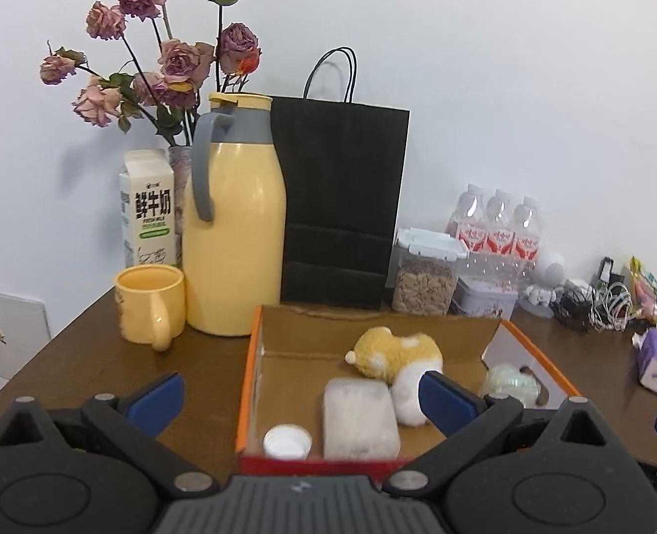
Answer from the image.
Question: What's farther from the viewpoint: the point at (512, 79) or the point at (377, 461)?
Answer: The point at (512, 79)

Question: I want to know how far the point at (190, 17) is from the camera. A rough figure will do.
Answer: 55 cm

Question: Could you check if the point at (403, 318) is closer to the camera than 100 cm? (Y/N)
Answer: Y

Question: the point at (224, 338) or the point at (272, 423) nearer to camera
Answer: The point at (272, 423)

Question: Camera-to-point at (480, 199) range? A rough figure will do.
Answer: 65 cm

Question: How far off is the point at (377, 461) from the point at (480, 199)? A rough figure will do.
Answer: 56 cm

